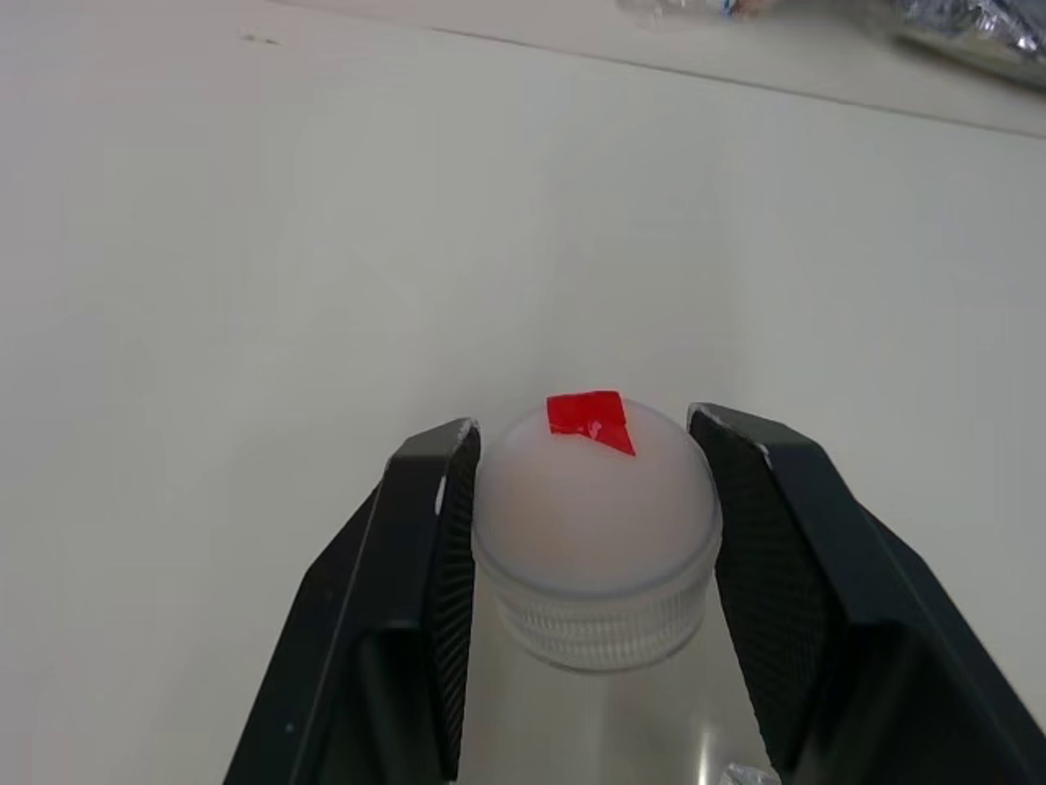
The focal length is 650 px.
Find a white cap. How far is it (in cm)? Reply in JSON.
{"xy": [595, 515], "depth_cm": 8.1}
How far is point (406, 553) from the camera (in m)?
0.06
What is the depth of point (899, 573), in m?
0.06
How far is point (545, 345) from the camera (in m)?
0.16
